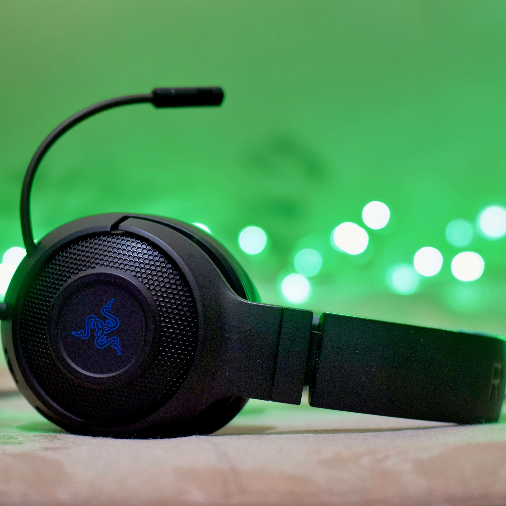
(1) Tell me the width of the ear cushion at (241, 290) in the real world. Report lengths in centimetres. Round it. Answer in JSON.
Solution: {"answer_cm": 8}
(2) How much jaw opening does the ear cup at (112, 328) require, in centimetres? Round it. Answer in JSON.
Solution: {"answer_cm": 9}
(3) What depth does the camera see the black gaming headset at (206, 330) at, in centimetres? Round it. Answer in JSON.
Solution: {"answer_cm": 29}
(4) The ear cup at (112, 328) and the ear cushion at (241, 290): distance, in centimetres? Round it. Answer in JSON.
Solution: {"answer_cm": 5}
